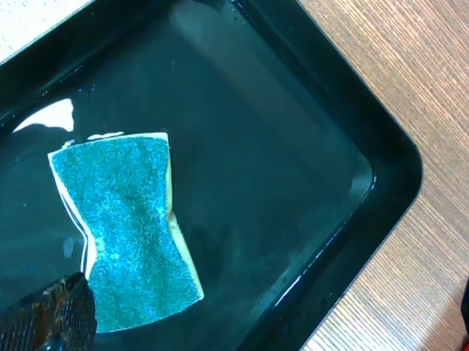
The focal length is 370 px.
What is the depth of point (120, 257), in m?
0.168
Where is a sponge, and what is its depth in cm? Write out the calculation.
Pixel: (111, 172)
Opposite edges: (106, 139), (148, 323)
Span in pixels = sqrt((148 - 106)**2 + (323 - 139)**2) = 189 px
Physical span ~ 8.7 cm
Distance = focal length * physical span / span in pixels = 370 * 8.7 / 189 = 17.0 cm
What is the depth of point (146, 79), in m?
0.208
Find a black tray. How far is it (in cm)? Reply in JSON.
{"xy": [195, 56], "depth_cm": 21.8}
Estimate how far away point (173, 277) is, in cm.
17.5
